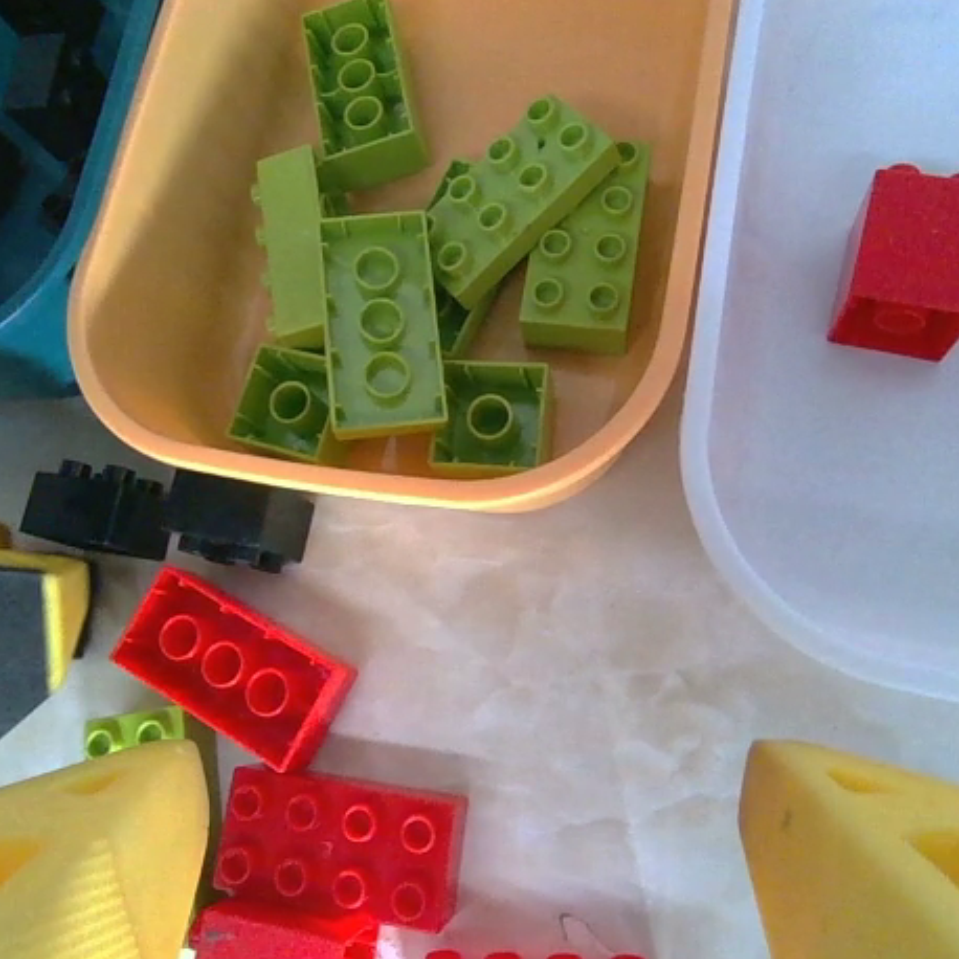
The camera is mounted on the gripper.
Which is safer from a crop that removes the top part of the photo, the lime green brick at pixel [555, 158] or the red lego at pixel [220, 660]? the red lego
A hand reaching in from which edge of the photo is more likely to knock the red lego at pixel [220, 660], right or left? left
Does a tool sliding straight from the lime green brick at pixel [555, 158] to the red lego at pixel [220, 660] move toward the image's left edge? yes
